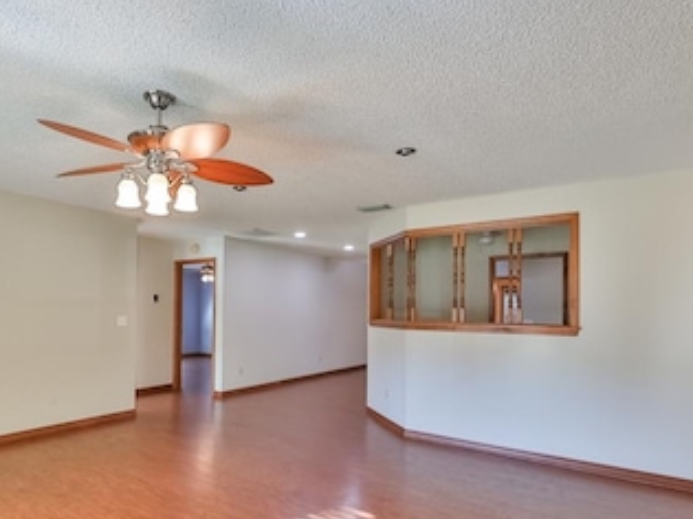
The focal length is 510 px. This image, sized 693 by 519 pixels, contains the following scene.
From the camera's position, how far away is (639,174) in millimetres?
4521

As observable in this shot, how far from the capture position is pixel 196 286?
463 inches

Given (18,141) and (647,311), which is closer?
(18,141)

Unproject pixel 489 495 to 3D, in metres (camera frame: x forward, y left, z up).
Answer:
(3.67, -0.94, -1.67)

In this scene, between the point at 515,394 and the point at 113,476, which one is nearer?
the point at 113,476

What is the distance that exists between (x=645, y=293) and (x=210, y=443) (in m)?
3.80

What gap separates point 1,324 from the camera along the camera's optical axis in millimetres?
4063

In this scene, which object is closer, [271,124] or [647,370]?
[271,124]

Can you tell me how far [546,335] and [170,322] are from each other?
5.12 m

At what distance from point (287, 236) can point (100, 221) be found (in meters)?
2.83

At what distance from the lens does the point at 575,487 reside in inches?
159

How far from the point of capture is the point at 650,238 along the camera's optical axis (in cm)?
448

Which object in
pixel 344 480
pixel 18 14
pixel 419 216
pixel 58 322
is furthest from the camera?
pixel 419 216

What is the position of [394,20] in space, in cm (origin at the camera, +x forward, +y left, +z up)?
(209, -14, 87)

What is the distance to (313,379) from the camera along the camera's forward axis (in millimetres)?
8917

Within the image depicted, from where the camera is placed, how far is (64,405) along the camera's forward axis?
182 inches

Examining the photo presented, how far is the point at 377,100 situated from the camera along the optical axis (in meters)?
2.81

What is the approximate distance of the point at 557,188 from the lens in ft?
15.9

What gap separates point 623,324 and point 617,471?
3.76ft

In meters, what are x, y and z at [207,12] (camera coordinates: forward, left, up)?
(1.89, 0.53, 0.89)

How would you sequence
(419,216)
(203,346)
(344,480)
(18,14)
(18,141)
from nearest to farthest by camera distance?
(18,14), (18,141), (344,480), (419,216), (203,346)

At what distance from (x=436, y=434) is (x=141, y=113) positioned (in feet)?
13.0

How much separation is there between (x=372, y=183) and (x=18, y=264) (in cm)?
332
